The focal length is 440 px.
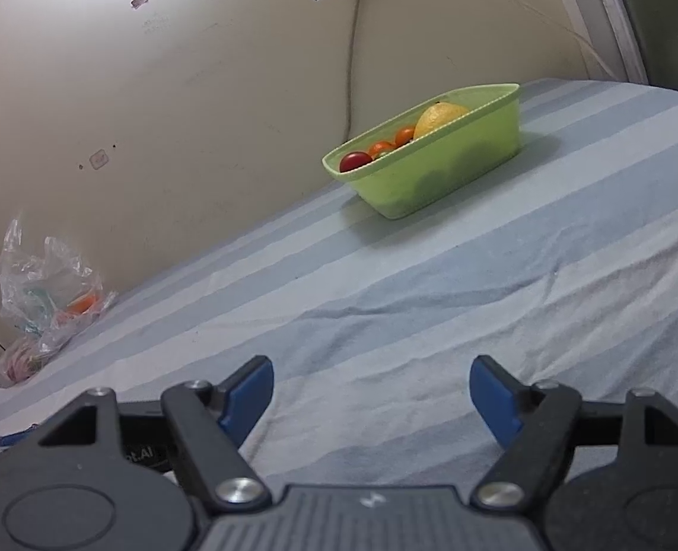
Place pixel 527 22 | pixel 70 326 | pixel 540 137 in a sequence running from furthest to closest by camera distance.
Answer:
pixel 70 326, pixel 527 22, pixel 540 137

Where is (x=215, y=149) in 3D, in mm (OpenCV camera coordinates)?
(-186, -186, 626)

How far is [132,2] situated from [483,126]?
551mm

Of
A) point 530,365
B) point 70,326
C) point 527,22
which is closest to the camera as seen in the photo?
point 530,365

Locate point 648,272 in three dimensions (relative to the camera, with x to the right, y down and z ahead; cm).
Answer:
(14.0, 0.0, 16.7)

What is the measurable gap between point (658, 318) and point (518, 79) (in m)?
0.538

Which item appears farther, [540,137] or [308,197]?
[308,197]

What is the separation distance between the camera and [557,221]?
23.6cm

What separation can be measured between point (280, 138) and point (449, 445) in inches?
21.38

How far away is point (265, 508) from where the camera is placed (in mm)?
57

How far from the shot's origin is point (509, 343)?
186 mm

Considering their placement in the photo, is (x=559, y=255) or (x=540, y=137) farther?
(x=540, y=137)

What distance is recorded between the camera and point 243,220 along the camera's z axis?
678mm

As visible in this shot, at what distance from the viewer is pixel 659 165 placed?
0.220m

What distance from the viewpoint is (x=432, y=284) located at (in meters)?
0.252

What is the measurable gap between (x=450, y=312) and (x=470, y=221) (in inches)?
3.56

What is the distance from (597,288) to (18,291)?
0.838m

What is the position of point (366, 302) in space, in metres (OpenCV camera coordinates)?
(0.017, 0.017, 0.273)

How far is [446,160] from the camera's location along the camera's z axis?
0.326 meters

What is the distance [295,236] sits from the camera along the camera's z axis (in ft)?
1.515

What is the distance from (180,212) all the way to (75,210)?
0.676 feet

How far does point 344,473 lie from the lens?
0.577ft

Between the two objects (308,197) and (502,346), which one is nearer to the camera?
(502,346)
